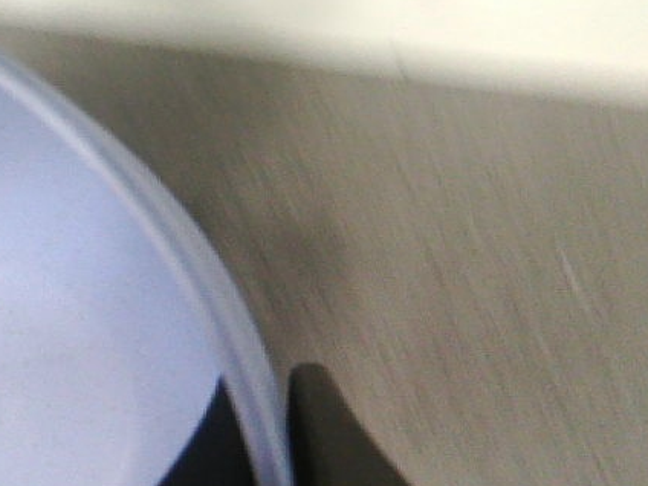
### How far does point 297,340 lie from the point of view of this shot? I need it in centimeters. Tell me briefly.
Somewhere near 33.4 centimeters.

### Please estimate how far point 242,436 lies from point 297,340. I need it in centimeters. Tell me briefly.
24.3 centimeters

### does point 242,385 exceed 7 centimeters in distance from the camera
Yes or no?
Yes

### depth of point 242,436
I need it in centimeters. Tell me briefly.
It's 9.2 centimeters away.

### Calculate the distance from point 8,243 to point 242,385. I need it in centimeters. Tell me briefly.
Best guess: 6.3 centimeters.

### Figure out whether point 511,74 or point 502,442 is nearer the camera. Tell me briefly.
Closer: point 502,442

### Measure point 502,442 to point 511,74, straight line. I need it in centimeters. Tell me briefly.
approx 18.7 centimeters

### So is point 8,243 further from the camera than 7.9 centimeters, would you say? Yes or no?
Yes

